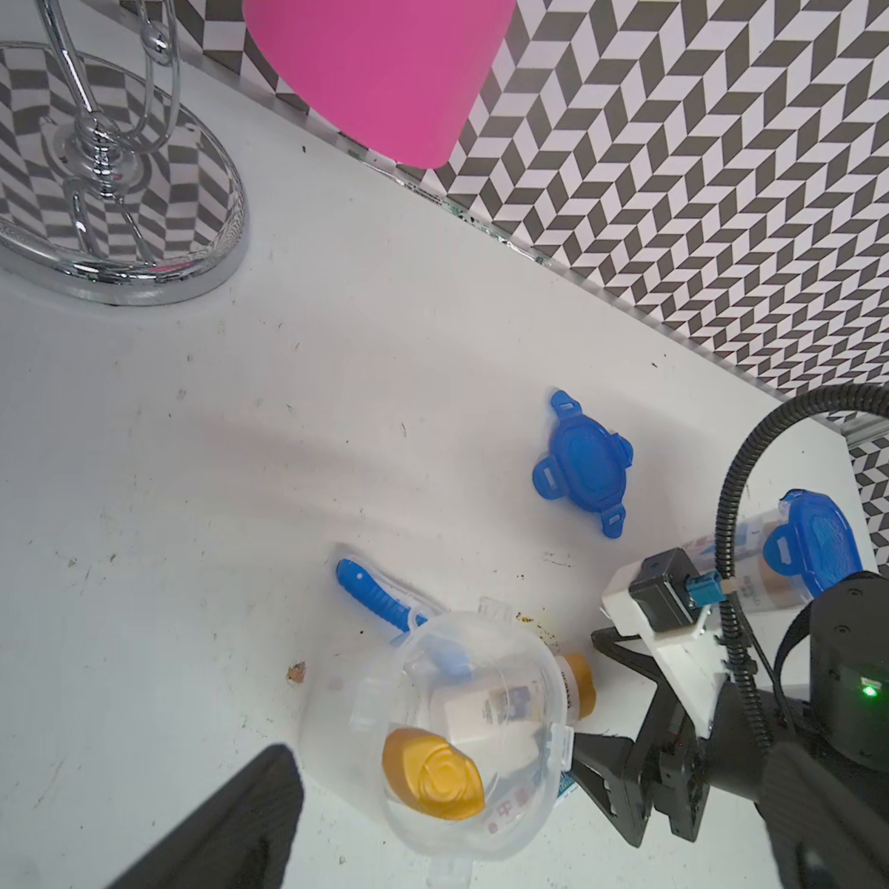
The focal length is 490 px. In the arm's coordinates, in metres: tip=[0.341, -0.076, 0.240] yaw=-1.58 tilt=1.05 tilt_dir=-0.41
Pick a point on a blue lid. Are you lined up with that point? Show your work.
Blue lid: pixel (813, 550)
Spot straight below the gripper: (271, 742)
Error right in the image ≈ 0.301 m
Error up in the image ≈ 0.113 m
Image right, in the arm's axes = (cos(yaw), sin(yaw)) = (cos(-1.58), sin(-1.58)) = (-0.009, -1.000)
Image up, in the arm's axes = (-sin(yaw), cos(yaw)) = (1.000, -0.009)
Move = error right * image right + error up * image up = 0.301 * (-0.009, -1.000) + 0.113 * (1.000, -0.009) = (0.110, -0.302) m
Goal = tip + move = (0.341, -0.076) + (0.110, -0.302) = (0.451, -0.378) m
Distance to move = sqrt(0.110^2 + (-0.302)^2) = 0.321 m
Lined up (within 0.02 m)? 0.321 >= 0.02, so no
